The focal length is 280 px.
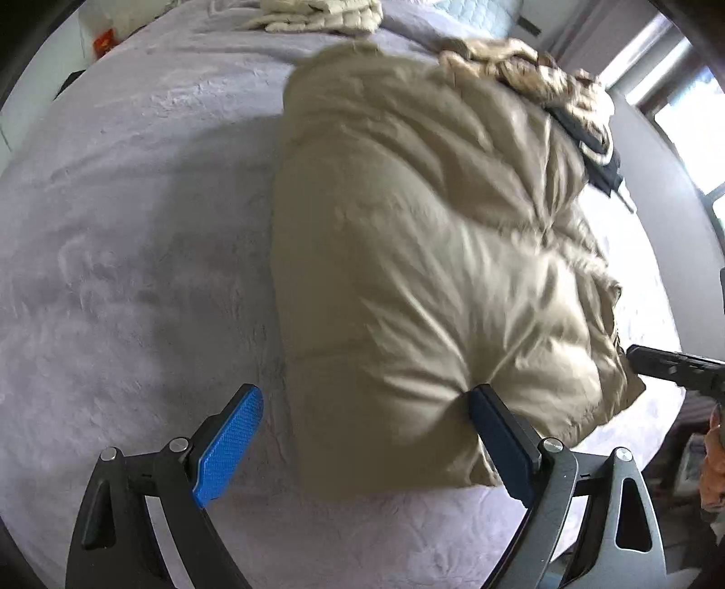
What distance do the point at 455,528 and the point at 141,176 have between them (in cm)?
41.5

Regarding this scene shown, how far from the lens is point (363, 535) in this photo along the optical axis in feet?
0.448

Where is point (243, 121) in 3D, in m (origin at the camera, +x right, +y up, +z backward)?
(-0.137, 0.215, -0.242)

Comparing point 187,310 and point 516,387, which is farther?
point 187,310

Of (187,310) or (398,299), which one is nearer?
(398,299)

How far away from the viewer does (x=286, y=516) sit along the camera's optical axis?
132 millimetres

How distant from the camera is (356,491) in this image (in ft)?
0.349

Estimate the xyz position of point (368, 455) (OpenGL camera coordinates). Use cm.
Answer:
(0.2, -5.9, -10.3)

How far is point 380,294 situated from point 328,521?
0.473ft

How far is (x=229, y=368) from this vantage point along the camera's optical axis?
0.161m

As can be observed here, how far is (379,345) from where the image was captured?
0.102 m

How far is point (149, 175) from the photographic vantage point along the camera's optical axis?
19.2 cm

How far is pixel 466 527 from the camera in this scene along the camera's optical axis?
0.492 feet

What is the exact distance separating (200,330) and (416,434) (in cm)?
15.0

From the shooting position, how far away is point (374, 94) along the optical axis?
0.123m

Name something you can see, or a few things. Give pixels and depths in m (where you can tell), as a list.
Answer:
- lavender bed cover (135, 226): 0.174 m
- cream quilted garment (316, 14)
- black garment (584, 132)
- window (688, 118)
- beige puffy jacket (431, 253)

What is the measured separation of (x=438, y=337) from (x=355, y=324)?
33 mm
